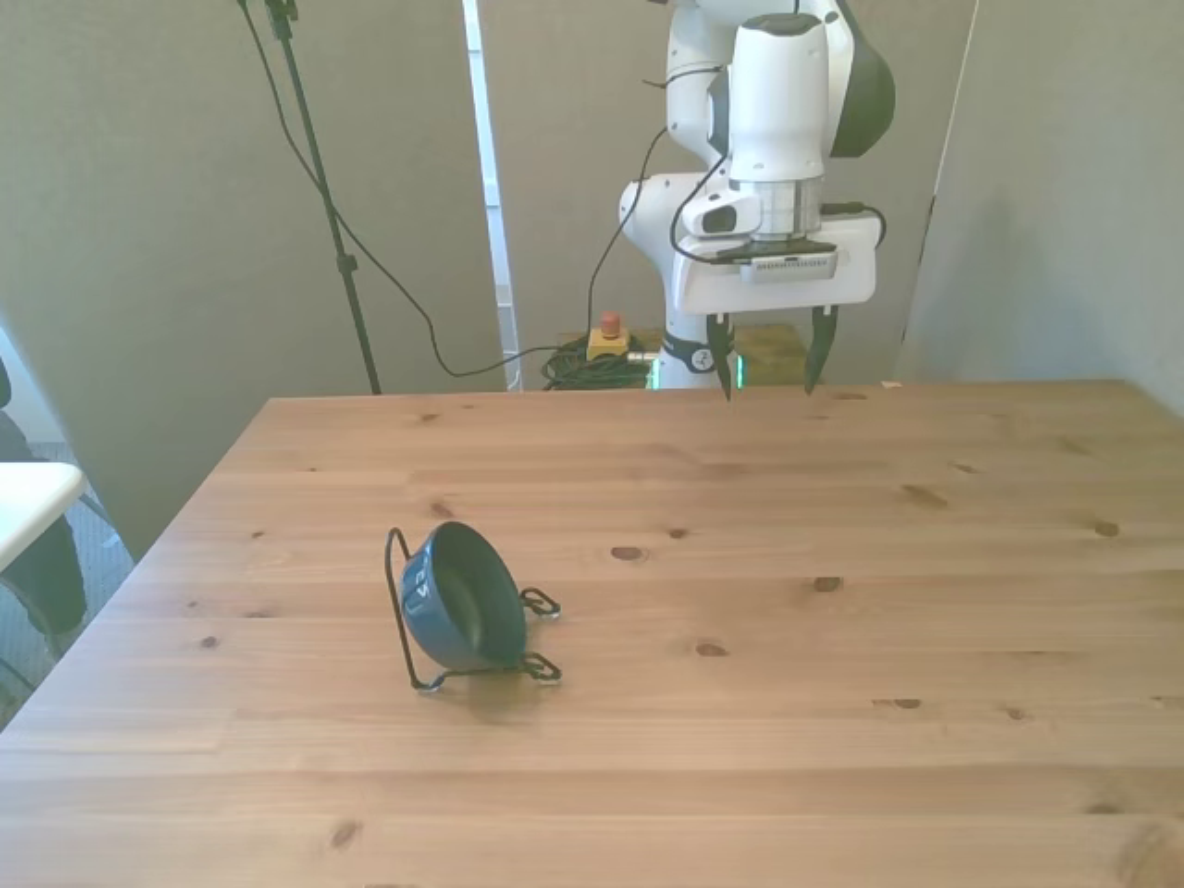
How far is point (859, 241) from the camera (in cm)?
68.9
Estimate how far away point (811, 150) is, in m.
0.638
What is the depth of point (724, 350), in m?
0.746
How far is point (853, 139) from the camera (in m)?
0.708
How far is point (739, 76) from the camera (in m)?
0.626
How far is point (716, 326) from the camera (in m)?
0.734
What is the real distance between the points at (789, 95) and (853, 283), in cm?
19.0
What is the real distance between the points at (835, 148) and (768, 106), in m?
0.139
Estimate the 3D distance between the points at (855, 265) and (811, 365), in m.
0.108
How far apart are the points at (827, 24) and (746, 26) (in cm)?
17.9
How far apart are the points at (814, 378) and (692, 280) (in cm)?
17.1
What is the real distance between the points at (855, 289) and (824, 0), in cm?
30.8
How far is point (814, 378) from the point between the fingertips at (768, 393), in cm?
5.0
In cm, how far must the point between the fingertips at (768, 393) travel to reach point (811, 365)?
5.3
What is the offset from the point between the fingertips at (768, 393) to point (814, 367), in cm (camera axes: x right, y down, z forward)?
4.2, -2.5, -2.5
